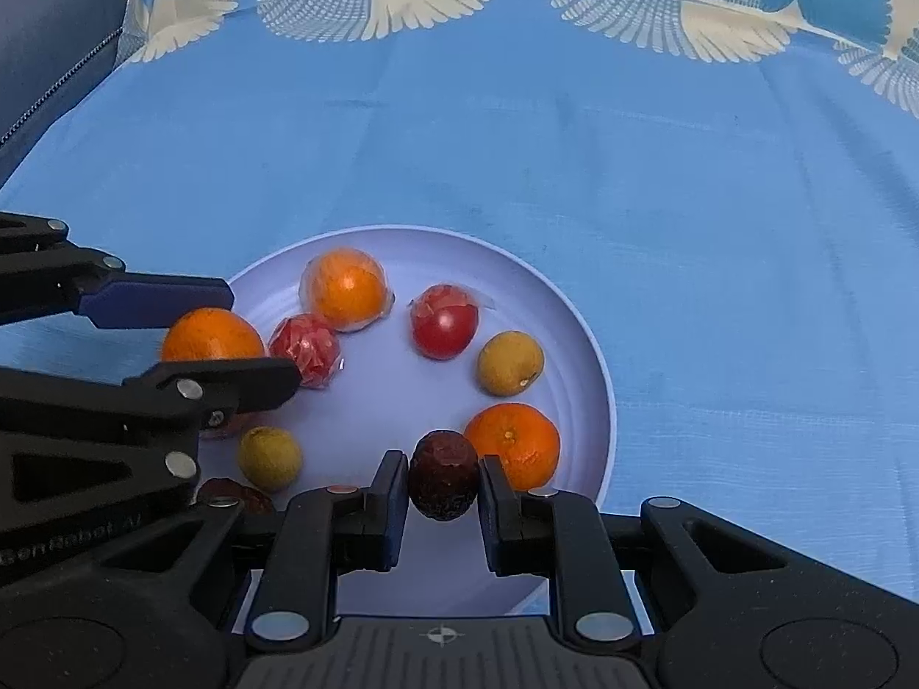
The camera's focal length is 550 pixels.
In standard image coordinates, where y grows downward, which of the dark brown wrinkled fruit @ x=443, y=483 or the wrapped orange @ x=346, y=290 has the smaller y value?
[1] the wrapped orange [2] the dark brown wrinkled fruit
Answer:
1
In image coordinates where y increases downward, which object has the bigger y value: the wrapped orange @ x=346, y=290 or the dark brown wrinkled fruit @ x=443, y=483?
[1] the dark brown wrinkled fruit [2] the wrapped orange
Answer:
1
